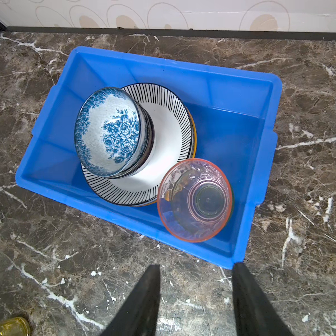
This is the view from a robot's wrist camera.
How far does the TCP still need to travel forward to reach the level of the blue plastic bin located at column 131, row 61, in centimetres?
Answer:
The blue plastic bin located at column 131, row 61: 28.8 cm.
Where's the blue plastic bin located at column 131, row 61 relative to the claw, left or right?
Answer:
Confirmed: left.
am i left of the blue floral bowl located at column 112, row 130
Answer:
no
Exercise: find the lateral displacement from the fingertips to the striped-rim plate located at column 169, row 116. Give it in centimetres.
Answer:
Roughly 4.5 cm left for the striped-rim plate located at column 169, row 116.
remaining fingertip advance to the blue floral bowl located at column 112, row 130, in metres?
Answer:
About 0.241 m along the axis.
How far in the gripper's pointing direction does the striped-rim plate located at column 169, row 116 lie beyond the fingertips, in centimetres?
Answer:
Around 27.8 cm to go.
